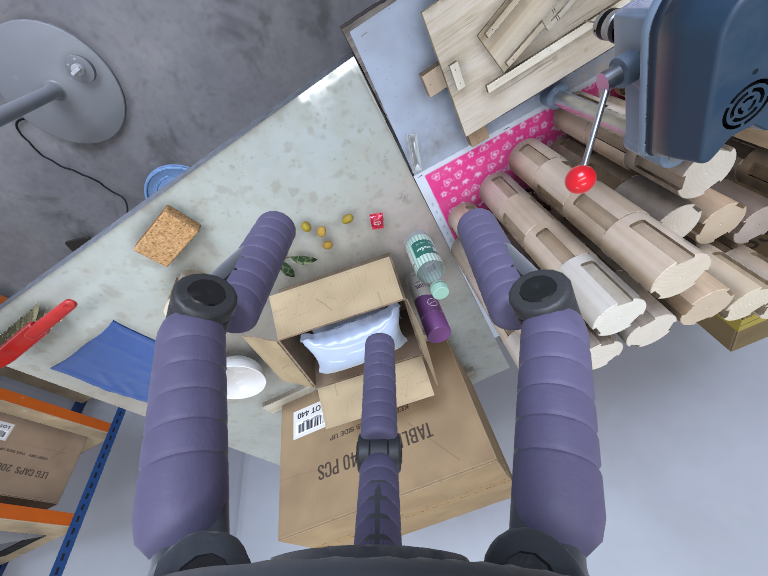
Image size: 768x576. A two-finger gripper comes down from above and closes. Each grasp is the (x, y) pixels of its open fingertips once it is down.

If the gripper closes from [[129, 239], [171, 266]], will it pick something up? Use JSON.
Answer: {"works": false, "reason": "slips"}

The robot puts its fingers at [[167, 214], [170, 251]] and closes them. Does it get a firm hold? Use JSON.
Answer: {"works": false, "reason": "too_narrow"}

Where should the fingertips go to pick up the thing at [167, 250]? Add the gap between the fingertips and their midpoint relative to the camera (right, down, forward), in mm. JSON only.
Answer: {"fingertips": [[145, 220], [190, 246]], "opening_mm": 84, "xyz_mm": [-404, -102, 641]}

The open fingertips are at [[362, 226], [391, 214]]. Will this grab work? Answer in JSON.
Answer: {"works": true}

